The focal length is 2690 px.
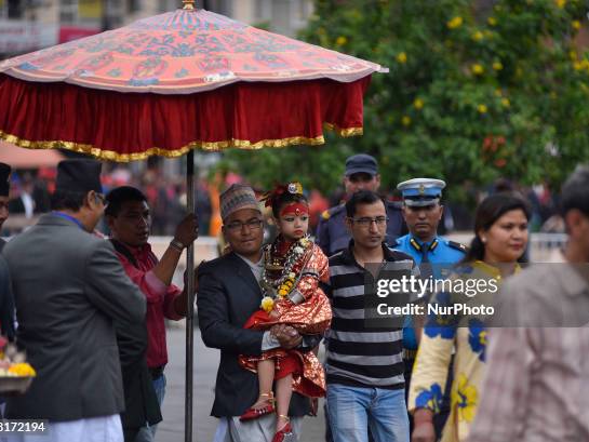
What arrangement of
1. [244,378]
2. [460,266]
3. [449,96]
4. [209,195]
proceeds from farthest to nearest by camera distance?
[209,195] → [449,96] → [244,378] → [460,266]

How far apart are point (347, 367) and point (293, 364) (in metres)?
1.09

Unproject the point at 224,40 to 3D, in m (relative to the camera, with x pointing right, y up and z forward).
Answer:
(-0.38, 0.98, 14.54)

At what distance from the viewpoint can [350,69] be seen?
1444 cm

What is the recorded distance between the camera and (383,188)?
31715mm

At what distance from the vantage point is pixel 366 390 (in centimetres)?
1564

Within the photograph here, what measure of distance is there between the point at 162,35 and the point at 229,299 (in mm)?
1502

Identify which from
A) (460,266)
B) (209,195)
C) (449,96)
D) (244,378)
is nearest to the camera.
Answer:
(460,266)

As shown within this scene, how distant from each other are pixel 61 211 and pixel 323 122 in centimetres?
232

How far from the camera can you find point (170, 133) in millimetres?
13807

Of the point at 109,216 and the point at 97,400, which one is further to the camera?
the point at 109,216

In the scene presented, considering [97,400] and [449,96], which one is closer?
[97,400]

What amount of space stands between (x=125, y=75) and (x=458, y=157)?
17358 millimetres

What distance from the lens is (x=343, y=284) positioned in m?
15.8

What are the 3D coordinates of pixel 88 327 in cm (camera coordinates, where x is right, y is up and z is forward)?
(-98, -51, 1275)

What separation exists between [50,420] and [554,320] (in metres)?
4.25

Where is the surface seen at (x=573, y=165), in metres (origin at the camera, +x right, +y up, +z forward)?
(3.34, 0.66, 32.17)

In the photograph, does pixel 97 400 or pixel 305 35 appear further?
pixel 305 35

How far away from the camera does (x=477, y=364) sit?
12.0 m

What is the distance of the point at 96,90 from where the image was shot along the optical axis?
1386 cm

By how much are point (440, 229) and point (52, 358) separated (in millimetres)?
17460

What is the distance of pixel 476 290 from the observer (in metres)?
12.4

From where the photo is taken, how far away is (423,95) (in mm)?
31494
